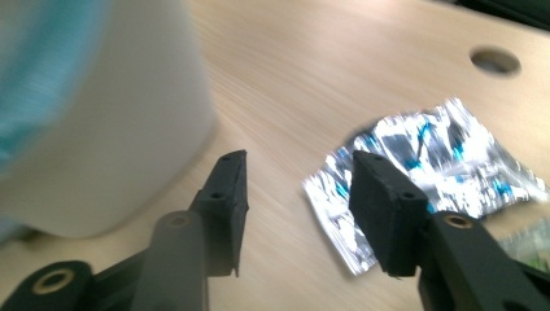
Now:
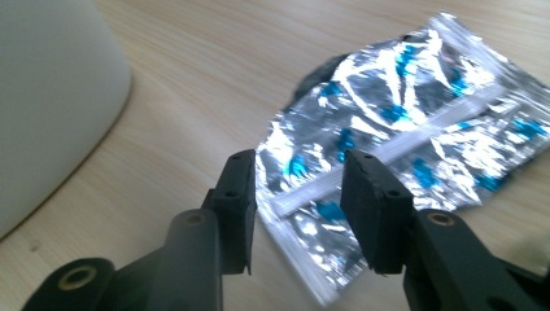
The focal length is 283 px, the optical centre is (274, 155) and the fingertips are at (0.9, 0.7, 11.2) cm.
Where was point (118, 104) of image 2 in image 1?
[203, 135]
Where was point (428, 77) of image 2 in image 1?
[438, 141]
